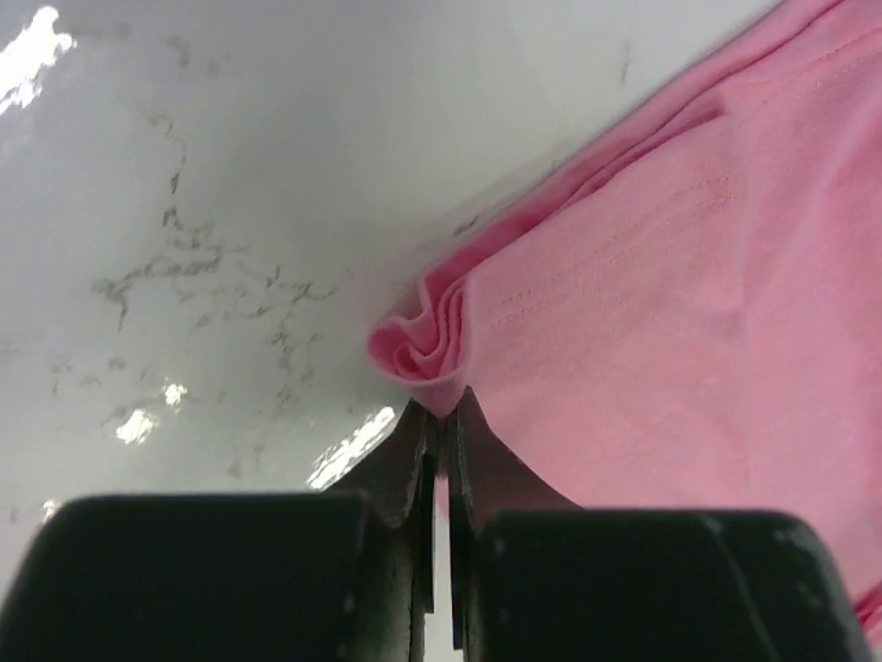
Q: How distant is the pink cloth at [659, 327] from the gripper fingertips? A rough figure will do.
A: approx. 74 mm
